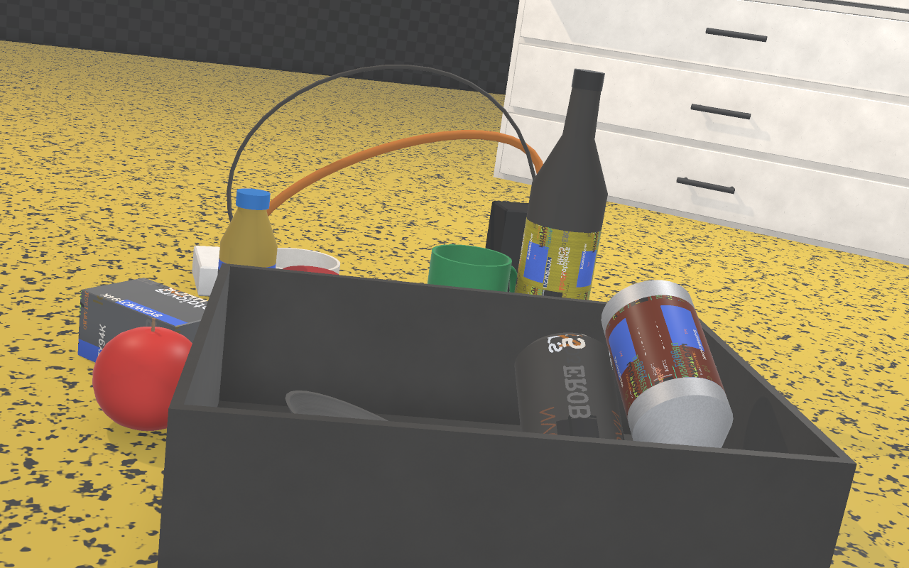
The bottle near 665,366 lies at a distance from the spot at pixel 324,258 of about fifty centimetres.
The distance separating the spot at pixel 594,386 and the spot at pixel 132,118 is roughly one hundred eighty-two centimetres.
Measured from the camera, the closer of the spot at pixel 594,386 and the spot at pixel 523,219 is the spot at pixel 594,386.
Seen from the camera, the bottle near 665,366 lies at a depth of sixty-eight centimetres.
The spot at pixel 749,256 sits one hundred seventy-six centimetres from the camera.
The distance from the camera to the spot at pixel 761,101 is one hundred ninety-three centimetres.
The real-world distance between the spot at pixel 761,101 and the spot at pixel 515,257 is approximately eighty-seven centimetres.
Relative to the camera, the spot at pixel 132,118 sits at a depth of two hundred twenty-seven centimetres.
